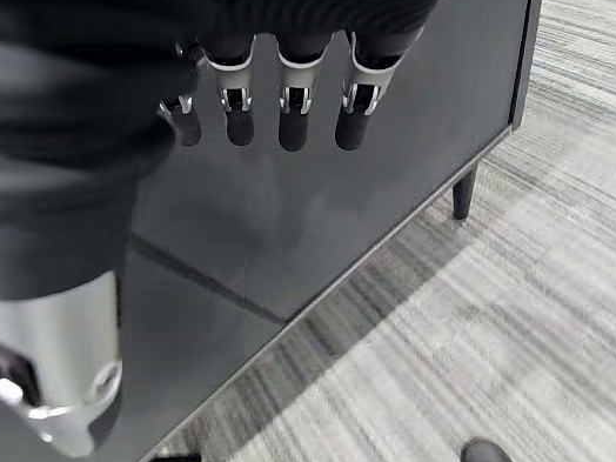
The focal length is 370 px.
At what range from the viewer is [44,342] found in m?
0.07

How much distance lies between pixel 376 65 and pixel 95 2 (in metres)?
0.08

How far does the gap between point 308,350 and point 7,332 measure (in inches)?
26.43

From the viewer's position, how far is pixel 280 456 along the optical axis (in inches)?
24.78

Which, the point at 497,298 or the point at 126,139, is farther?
the point at 497,298

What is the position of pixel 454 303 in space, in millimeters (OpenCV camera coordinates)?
(243, 123, 660)

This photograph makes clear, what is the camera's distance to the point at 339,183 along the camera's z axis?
34.8 centimetres

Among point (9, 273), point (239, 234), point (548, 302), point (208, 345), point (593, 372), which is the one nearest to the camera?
point (9, 273)

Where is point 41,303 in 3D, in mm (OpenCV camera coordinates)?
(-49, 13, 63)

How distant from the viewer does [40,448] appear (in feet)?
1.04

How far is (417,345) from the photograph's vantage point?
646mm

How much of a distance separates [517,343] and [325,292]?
0.34 m

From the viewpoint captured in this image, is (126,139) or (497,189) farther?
(497,189)

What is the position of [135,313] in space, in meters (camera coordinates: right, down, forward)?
(-0.141, 0.068, 0.290)

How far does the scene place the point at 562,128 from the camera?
761mm

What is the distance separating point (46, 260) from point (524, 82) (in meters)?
0.50

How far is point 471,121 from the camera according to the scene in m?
0.42

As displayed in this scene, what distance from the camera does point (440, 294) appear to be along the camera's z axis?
676 millimetres

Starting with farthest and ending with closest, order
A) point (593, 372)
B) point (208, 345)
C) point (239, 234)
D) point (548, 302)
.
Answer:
point (548, 302) > point (593, 372) > point (208, 345) > point (239, 234)

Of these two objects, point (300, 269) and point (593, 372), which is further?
point (593, 372)

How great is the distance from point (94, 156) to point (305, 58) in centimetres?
8.2

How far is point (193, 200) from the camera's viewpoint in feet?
0.84

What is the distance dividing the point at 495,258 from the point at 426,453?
33.3cm
